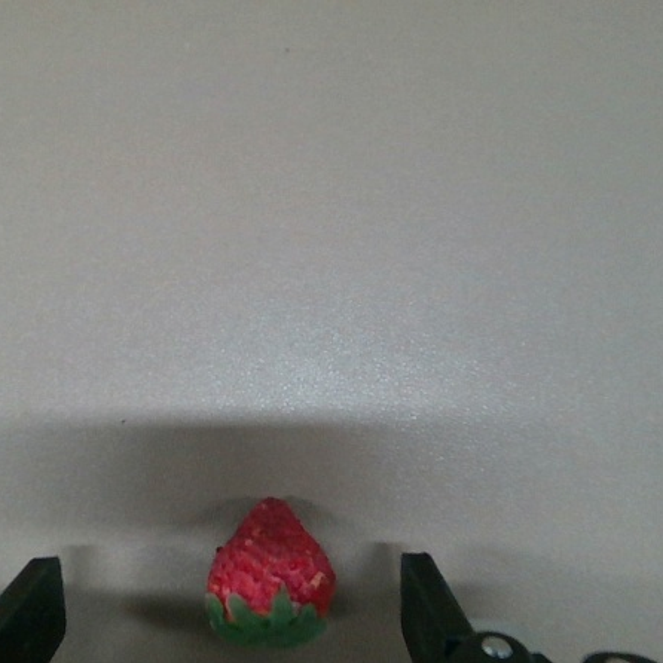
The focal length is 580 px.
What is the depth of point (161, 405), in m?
0.166
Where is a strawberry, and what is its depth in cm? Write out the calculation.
Location: (272, 580)
Edge pixels: (254, 644), (291, 511)
Size in the image = √((291 − 254)² + (644 − 511)²) = 138 px
Real size ≈ 3.3 cm
Depth = focal length × real size ÷ size in the image = 580 × 3.3 ÷ 138 = 13.9 cm
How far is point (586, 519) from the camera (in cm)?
15.6
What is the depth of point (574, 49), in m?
0.175
